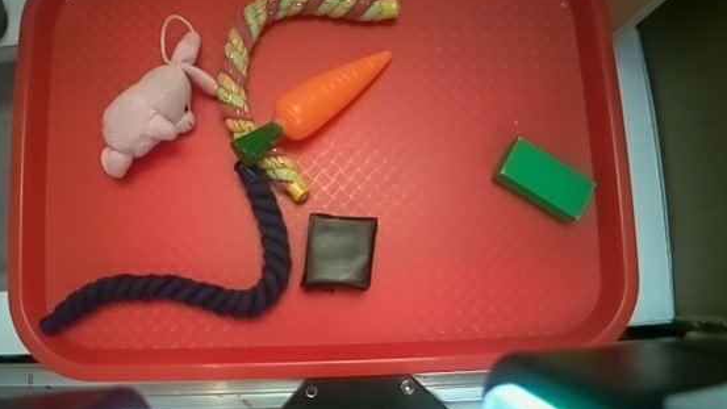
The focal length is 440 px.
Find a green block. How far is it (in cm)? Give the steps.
Pixel: (529, 172)
Opposite edges: (505, 157), (586, 205)
Span in pixels = sqrt((586 - 505)**2 + (205 - 157)**2) = 94 px
True span ~ 6.7 cm
Distance = focal length * true span / span in pixels = 440 * 6.7 / 94 = 31.4 cm
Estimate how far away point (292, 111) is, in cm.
28.8
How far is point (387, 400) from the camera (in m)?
0.288
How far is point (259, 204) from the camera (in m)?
0.299
